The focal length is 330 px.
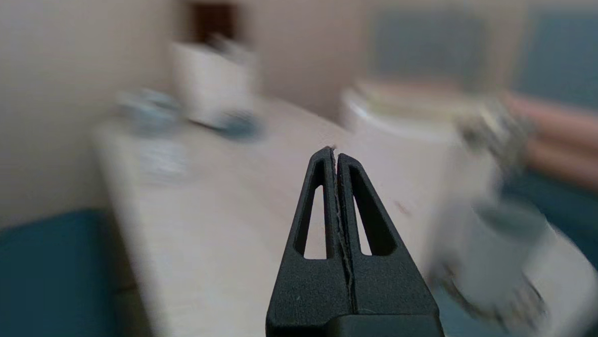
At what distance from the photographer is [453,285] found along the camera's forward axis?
0.433m

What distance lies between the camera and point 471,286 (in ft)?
1.321

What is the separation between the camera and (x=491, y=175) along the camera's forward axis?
0.413 metres

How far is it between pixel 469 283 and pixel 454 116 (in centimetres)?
20.9

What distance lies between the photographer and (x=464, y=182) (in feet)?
1.339

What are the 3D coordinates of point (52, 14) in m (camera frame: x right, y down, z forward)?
(-0.682, -0.424, 0.913)

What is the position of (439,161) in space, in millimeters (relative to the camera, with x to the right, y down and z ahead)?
(170, -8, 395)

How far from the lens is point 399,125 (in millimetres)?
413

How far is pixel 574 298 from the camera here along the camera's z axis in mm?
470

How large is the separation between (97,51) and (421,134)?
3.328 ft

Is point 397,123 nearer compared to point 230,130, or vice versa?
point 397,123

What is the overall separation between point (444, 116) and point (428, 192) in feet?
0.313

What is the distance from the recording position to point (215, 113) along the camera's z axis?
1.010 m

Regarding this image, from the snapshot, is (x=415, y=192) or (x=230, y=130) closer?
(x=415, y=192)

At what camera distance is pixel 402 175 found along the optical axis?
424mm

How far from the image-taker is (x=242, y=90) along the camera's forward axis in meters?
1.012

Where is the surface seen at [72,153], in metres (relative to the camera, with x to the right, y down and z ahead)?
(-0.732, -0.048, 1.059)

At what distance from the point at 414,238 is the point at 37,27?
1.101 metres

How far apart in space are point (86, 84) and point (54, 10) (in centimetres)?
20.4

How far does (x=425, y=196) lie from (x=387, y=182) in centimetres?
5.1
